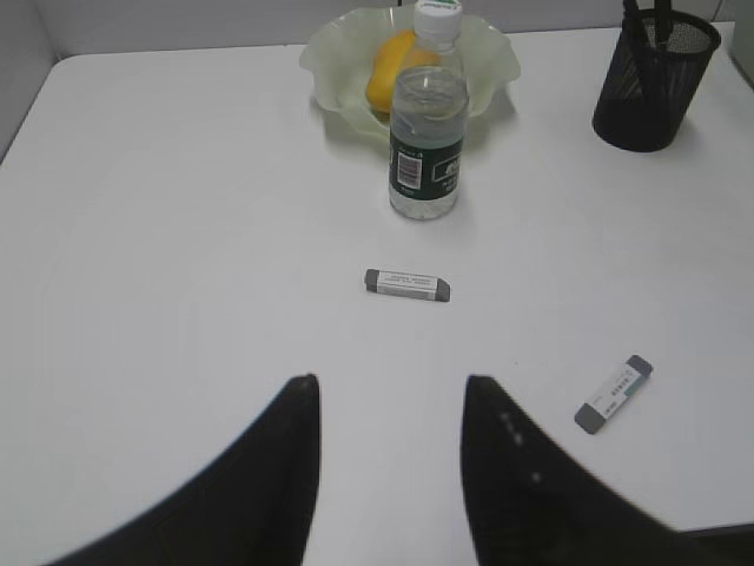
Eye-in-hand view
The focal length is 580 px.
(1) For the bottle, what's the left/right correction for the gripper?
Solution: Probably 33 mm to the right.
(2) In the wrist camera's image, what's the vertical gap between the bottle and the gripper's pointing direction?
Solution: Target offset 38 mm up.
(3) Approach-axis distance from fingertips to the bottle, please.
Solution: Estimated 326 mm.
